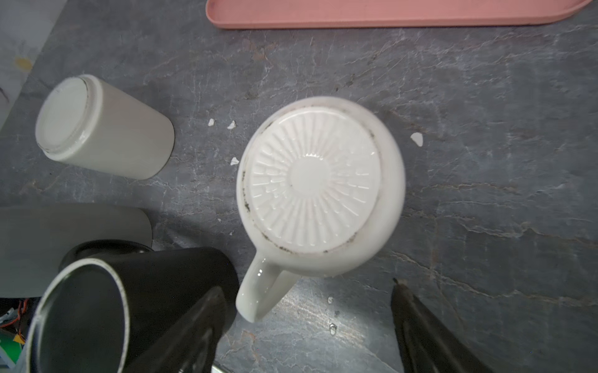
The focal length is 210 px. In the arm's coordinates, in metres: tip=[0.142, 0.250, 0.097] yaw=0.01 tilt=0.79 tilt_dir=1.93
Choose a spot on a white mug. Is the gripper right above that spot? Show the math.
White mug: pixel (320, 177)
Spot straight below the gripper: (339, 271)
Error right in the image: about 0.010 m, ignoring height (the point only appears left of the landing spot because of the viewpoint)
Error up in the image: about 0.052 m
Image right, in the arm's axes = (cos(yaw), sin(yaw)) = (cos(0.01), sin(0.01)) = (1.000, 0.010)
Image up, in the arm's axes = (-sin(yaw), cos(yaw)) = (-0.010, 1.000)
Move = error right * image right + error up * image up = 0.010 * (1.000, 0.010) + 0.052 * (-0.010, 1.000) = (0.009, 0.052) m
Goal = tip + move = (0.142, 0.250) + (0.009, 0.052) = (0.151, 0.302) m
Length of the move = sqrt(0.009^2 + 0.052^2) = 0.053 m
Lined up (within 0.02 m)? 0.053 >= 0.02, so no
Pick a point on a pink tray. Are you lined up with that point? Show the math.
Pink tray: pixel (229, 13)
Spot straight below the gripper: (339, 271)
Error right in the image: about -0.127 m
Error up in the image: about 0.289 m
Image right, in the arm's axes = (cos(yaw), sin(yaw)) = (cos(0.01), sin(0.01)) = (1.000, 0.010)
Image up, in the arm's axes = (-sin(yaw), cos(yaw)) = (-0.010, 1.000)
Move = error right * image right + error up * image up = -0.127 * (1.000, 0.010) + 0.289 * (-0.010, 1.000) = (-0.130, 0.288) m
Goal = tip + move = (0.142, 0.250) + (-0.130, 0.288) = (0.012, 0.538) m
Length of the move = sqrt((-0.130)^2 + 0.288^2) = 0.316 m
Lined up (within 0.02 m)? 0.316 >= 0.02, so no
